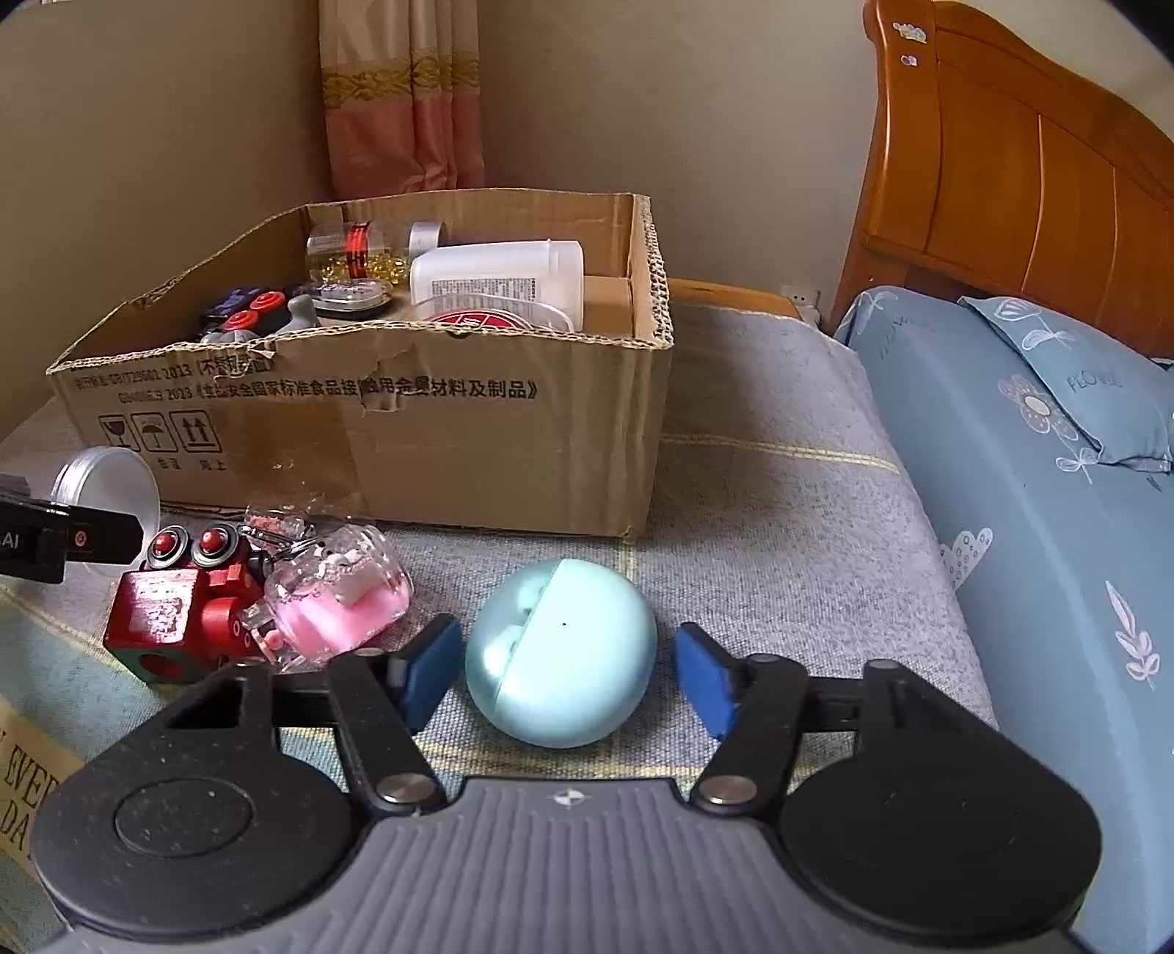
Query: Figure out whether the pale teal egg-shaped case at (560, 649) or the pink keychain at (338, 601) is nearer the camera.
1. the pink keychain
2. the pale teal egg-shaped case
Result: 2.
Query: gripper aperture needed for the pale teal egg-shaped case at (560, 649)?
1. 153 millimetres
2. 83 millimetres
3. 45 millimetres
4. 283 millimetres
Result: 3.
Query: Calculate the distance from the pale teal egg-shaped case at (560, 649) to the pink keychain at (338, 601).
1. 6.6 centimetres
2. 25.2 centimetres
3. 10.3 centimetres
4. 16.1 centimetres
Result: 1.
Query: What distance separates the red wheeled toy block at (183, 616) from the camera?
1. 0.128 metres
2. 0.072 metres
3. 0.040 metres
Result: 1.
